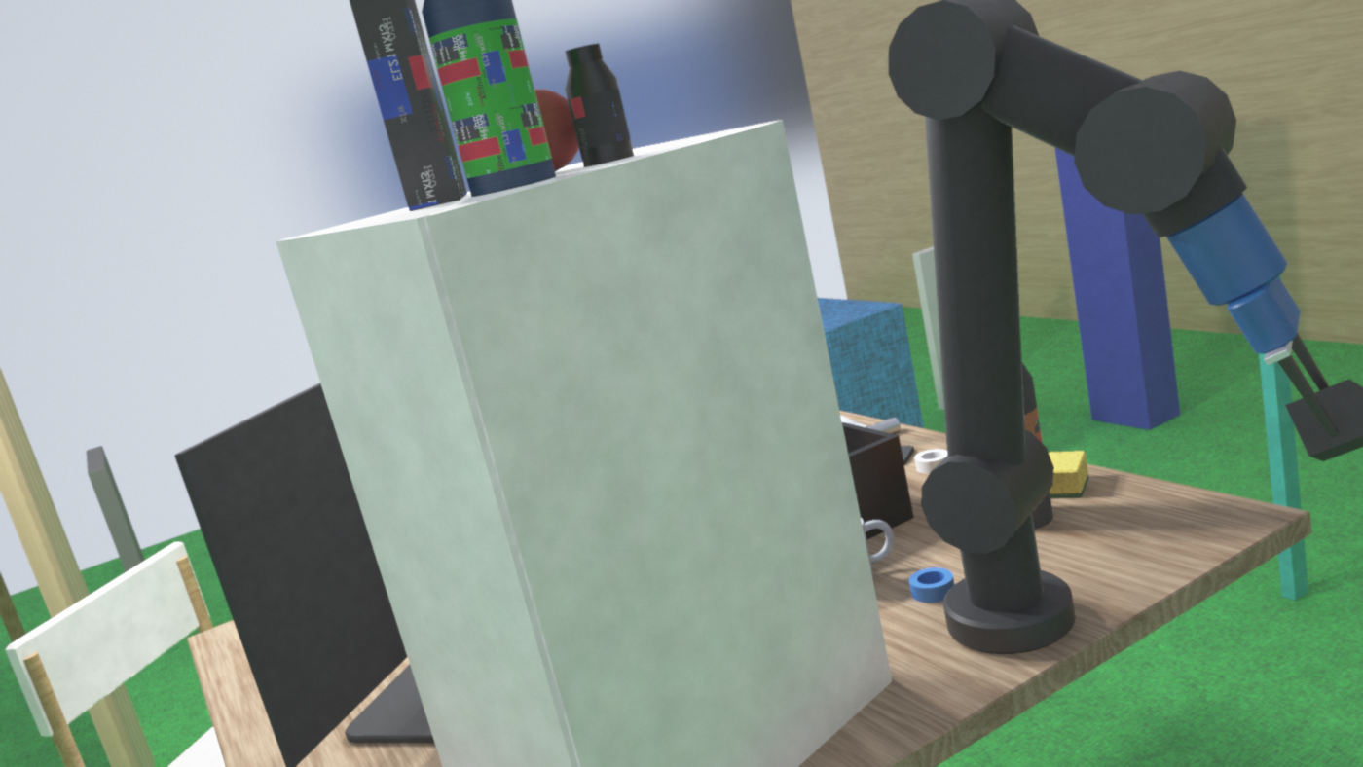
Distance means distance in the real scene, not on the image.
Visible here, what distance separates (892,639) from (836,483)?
0.824 feet

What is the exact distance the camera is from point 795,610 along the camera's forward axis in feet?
3.258

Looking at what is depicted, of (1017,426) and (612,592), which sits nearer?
(612,592)

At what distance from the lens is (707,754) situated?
0.916m

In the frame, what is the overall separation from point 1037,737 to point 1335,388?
66.43 inches

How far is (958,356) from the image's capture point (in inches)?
41.29

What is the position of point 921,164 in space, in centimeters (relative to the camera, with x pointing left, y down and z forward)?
(-135.7, -124.1, 615.0)

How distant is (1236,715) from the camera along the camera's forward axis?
2296mm

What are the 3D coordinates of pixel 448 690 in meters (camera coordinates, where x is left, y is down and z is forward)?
(0.199, 0.262, 0.927)

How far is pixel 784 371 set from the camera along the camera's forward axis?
97.4cm

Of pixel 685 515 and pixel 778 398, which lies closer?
pixel 685 515

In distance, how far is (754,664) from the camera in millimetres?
955

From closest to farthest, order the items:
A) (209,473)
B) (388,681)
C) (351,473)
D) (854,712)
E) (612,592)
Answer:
(612,592) < (351,473) < (209,473) < (854,712) < (388,681)

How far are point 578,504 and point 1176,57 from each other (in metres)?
4.584

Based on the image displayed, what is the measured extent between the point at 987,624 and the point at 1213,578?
0.906 feet

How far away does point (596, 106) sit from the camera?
2.982 ft

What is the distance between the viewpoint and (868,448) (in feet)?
4.671
